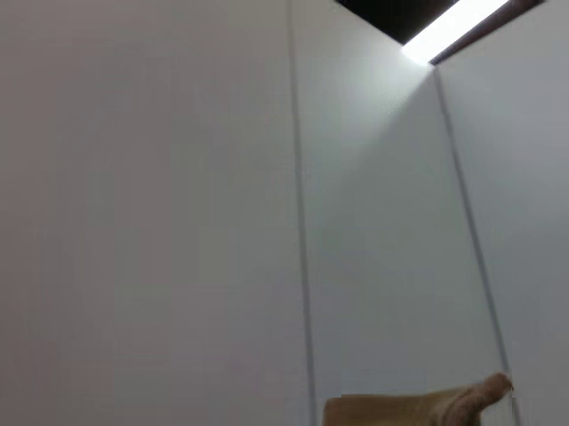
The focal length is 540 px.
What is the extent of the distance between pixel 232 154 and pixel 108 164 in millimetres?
162

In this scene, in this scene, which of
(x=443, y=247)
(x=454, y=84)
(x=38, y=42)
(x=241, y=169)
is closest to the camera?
(x=38, y=42)

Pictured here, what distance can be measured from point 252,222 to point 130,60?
231 mm

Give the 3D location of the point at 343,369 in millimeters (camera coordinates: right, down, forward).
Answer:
(76, 181, 634)

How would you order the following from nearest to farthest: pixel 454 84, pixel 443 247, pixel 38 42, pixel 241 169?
pixel 38 42
pixel 241 169
pixel 443 247
pixel 454 84

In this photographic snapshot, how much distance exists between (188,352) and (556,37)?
2.714ft

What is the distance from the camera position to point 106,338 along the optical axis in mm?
477

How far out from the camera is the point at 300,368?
23.41 inches

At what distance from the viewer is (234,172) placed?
65.0 centimetres

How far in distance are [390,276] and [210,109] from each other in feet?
1.103

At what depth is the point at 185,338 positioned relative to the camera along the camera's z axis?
20.62 inches

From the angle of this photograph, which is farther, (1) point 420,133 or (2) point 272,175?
(1) point 420,133

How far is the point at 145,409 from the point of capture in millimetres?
474

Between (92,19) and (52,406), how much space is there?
41.1cm

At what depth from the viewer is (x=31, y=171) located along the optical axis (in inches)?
19.47

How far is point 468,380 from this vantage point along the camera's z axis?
76.9cm

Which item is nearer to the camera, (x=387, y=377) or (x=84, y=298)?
(x=84, y=298)

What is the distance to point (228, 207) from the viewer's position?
622mm

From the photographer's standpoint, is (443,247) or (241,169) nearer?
(241,169)

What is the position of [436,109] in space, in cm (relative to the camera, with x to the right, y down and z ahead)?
(30.5, -20.5, 105.1)

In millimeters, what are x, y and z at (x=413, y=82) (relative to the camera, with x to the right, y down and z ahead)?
(257, -253, 1036)

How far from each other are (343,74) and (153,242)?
1.612ft

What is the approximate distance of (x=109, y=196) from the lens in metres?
0.534
